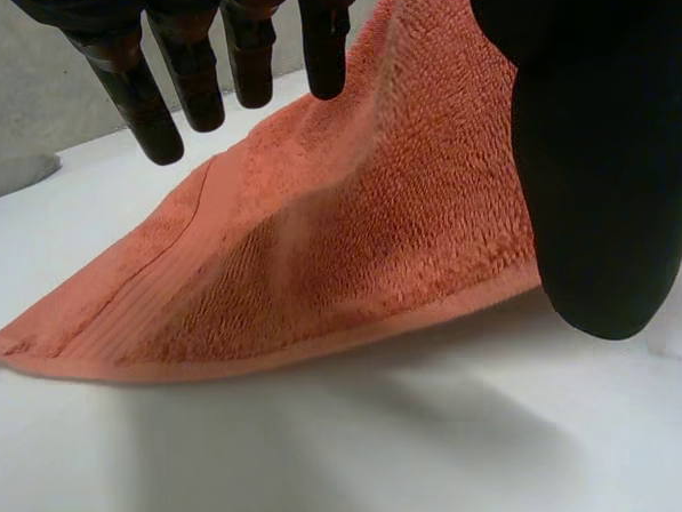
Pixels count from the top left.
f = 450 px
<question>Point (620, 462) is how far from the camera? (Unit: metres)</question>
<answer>0.126</answer>
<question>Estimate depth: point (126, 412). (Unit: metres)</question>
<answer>0.167</answer>
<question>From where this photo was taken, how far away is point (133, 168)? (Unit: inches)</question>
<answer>17.1</answer>
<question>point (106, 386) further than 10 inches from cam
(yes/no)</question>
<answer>no</answer>
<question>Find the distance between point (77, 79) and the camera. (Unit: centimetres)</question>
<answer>58.5</answer>
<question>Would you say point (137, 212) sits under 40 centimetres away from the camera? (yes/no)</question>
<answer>yes</answer>
